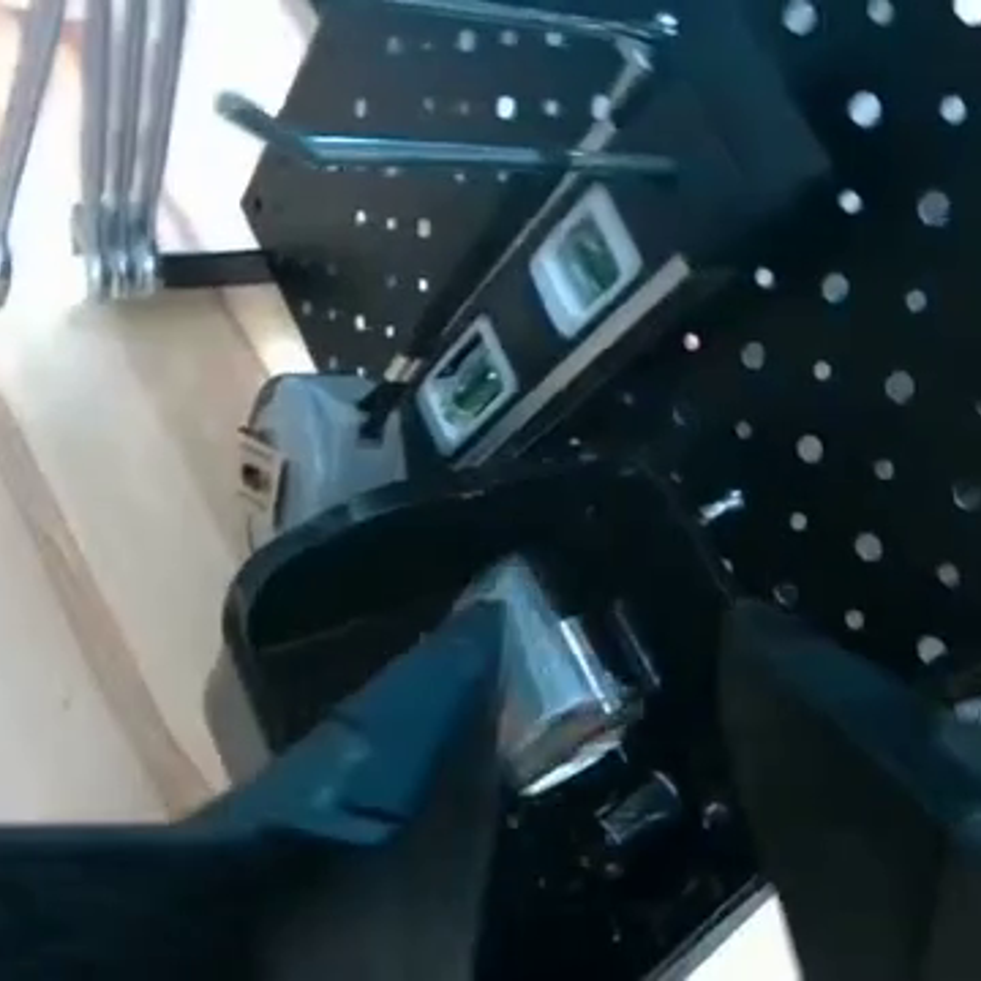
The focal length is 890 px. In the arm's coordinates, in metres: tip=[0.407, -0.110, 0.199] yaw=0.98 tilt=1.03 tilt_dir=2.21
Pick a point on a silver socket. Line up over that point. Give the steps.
Silver socket: pixel (562, 685)
Going straight down, the gripper lands at: (244, 881)
Offset right in the picture: about 0.041 m
Offset up in the picture: about 0.030 m
Picture right, in the arm's axes = (cos(yaw), sin(yaw)) = (cos(0.98), sin(0.98)) = (0.557, 0.830)
Picture up, in the arm's axes = (-sin(yaw), cos(yaw)) = (-0.830, 0.557)
Move = offset right * picture right + offset up * picture up = 0.041 * (0.557, 0.830) + 0.030 * (-0.830, 0.557) = (-0.002, 0.051) m
New position = tip + move = (0.407, -0.110) + (-0.002, 0.051) = (0.405, -0.059) m
Length of the move = sqrt((-0.002)^2 + 0.051^2) = 0.051 m
Lined up to begin with (within 0.02 m)? 0.051 >= 0.02, so no
